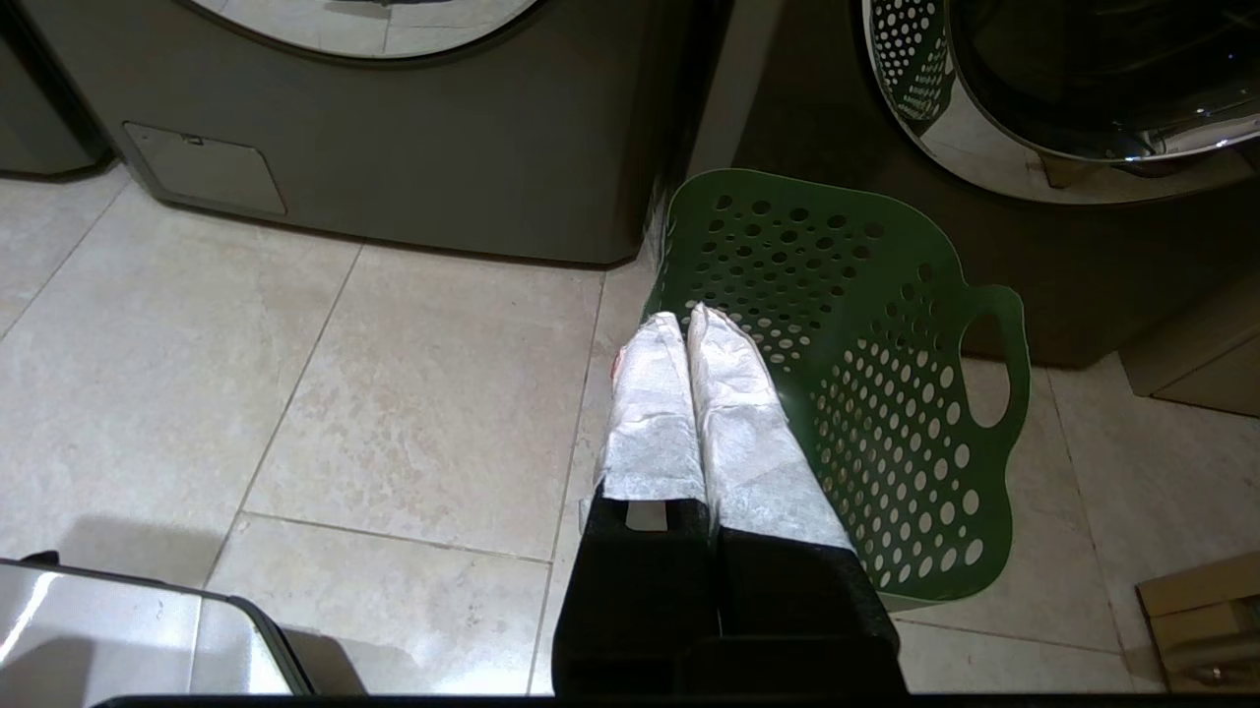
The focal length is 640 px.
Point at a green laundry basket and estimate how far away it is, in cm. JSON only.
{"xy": [820, 262], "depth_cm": 67.4}
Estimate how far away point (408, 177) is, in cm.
75.3
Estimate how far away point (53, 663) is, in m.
0.37
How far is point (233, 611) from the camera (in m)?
0.39
